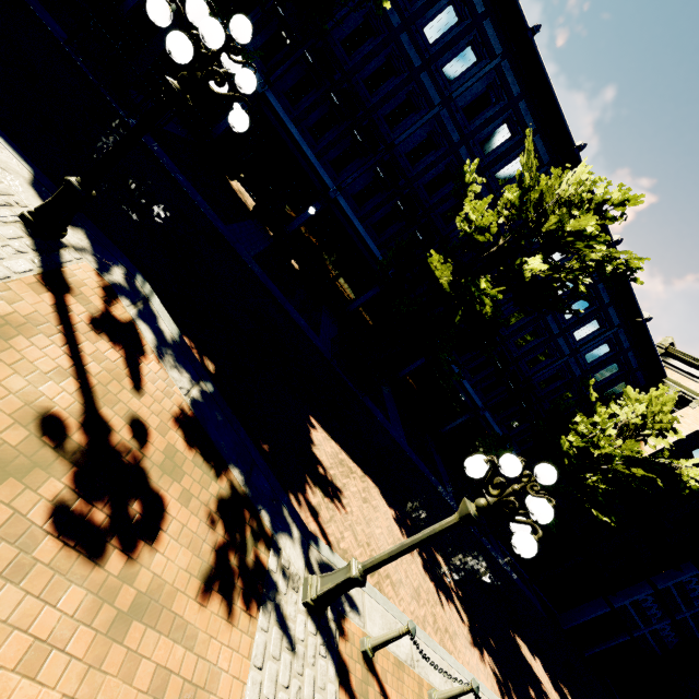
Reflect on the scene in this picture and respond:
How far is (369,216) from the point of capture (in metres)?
16.9

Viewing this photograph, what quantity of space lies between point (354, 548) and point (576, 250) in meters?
11.9

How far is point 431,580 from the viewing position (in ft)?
30.5

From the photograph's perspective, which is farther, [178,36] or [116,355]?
[116,355]

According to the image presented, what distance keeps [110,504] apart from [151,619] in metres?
1.10

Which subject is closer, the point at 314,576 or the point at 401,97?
the point at 314,576

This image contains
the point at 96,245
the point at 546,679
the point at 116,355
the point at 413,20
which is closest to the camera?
the point at 116,355

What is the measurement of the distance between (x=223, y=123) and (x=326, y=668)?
18.4 meters

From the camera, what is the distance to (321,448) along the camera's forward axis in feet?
27.2

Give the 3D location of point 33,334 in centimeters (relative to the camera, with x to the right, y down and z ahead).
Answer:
(-339, -16, 374)

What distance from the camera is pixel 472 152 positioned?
52.5 ft

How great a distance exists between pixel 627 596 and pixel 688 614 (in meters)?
4.99

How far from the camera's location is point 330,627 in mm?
4898

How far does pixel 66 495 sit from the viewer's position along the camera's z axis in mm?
3125

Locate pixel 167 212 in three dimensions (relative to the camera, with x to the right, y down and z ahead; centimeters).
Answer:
(-452, -340, 868)

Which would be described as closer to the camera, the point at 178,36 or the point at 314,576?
the point at 178,36

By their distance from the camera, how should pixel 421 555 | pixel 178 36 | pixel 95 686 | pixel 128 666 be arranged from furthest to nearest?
1. pixel 421 555
2. pixel 178 36
3. pixel 128 666
4. pixel 95 686

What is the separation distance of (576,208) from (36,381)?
14.2 metres

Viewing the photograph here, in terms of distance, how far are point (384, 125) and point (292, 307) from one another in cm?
969

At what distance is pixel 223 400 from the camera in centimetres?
585

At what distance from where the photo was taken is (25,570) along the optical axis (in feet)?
8.59

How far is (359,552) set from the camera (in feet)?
23.0

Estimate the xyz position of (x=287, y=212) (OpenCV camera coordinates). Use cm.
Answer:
(-297, -659, 1680)
